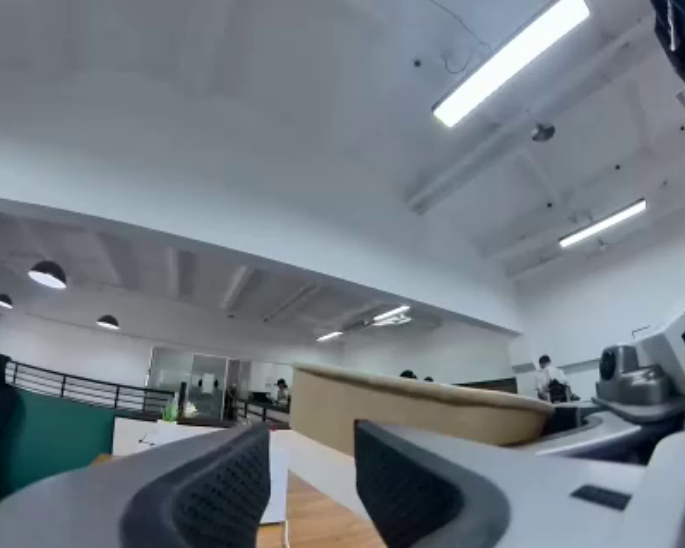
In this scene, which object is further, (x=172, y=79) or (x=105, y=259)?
(x=105, y=259)

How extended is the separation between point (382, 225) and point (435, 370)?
3865 mm

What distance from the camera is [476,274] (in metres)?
3.58

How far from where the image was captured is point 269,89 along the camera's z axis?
207.1 centimetres

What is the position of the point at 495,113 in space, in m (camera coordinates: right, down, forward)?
(1.491, -1.545, 2.169)

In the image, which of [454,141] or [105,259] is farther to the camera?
[105,259]

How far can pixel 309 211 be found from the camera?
223.5cm

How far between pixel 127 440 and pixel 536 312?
17.710 ft

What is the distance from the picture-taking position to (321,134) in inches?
98.82

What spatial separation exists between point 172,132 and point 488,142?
2927mm

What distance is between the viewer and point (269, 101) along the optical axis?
217.5 cm

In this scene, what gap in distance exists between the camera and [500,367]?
4.28 metres

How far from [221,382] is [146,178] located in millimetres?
5121

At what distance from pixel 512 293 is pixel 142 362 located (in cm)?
763.6

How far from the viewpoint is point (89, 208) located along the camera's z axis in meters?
1.21

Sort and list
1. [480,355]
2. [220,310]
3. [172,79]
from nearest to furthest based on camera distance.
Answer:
[172,79], [480,355], [220,310]

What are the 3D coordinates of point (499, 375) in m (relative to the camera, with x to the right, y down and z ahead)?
(2.915, 1.788, 4.227)

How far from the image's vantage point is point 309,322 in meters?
6.44

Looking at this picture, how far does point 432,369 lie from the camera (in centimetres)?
523.5

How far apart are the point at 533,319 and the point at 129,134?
5851 mm

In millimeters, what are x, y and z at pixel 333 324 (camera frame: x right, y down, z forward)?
(-223, 1260, 6354)

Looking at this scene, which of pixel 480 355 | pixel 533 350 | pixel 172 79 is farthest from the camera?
pixel 480 355

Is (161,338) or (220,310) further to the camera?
(220,310)
